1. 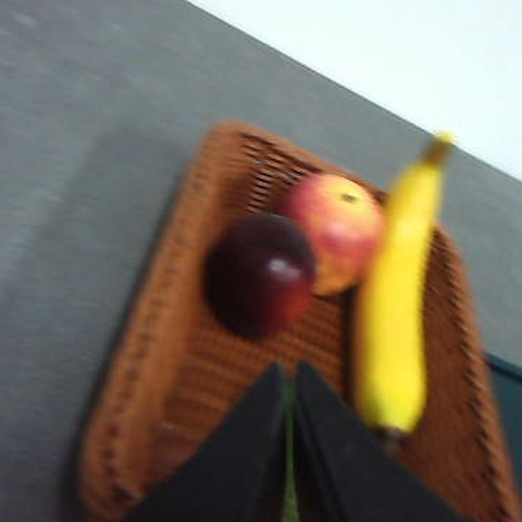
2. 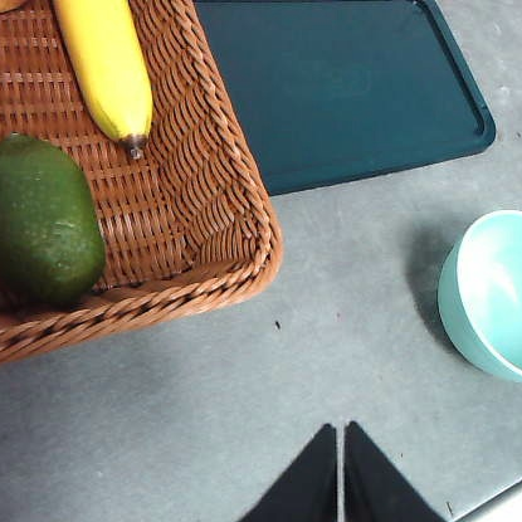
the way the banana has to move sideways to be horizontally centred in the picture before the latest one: left.
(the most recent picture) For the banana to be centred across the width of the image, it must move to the right.
